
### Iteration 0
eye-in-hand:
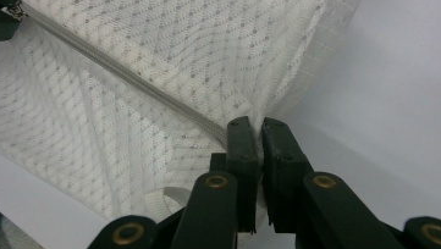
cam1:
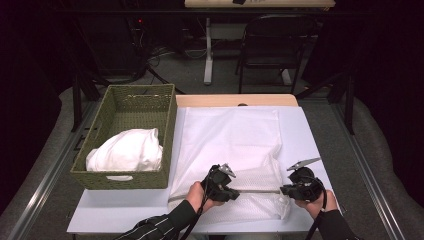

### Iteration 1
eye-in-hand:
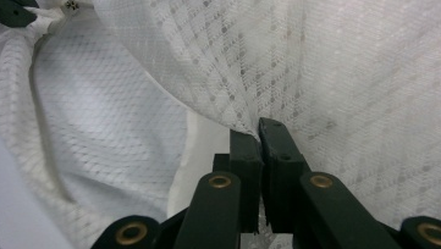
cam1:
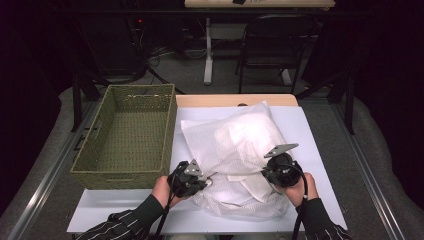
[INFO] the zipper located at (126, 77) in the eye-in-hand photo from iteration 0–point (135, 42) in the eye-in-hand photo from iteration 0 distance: 2.2 centimeters
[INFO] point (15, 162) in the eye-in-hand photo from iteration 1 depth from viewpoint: 19.9 centimeters
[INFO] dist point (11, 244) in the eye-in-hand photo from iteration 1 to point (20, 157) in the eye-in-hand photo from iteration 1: 5.8 centimeters
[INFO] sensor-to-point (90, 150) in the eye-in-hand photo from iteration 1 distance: 19.8 centimeters
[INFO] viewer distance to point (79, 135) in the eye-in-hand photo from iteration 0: 15.9 centimeters
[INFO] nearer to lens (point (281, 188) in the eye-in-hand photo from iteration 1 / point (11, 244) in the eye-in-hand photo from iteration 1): point (281, 188) in the eye-in-hand photo from iteration 1
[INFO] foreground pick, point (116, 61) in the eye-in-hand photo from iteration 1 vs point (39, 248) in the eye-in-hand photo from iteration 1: point (39, 248) in the eye-in-hand photo from iteration 1
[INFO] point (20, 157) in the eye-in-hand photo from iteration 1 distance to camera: 19.1 centimeters
